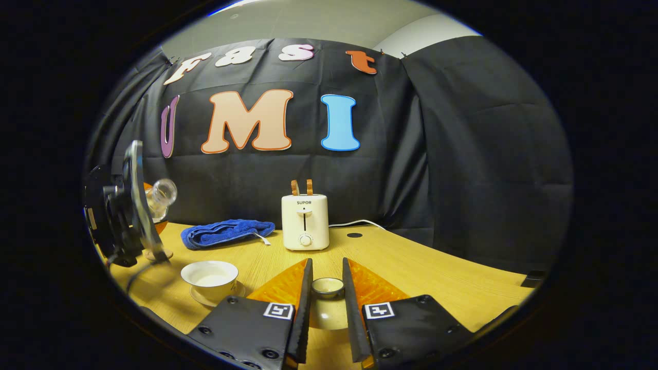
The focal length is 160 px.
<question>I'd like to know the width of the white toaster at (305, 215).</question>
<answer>From the image, the width of the white toaster at (305, 215) is estimated at 12.7 cm.</answer>
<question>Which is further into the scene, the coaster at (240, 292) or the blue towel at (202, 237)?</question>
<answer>Of the coaster at (240, 292) and the blue towel at (202, 237), the camera is farther from the blue towel.</answer>
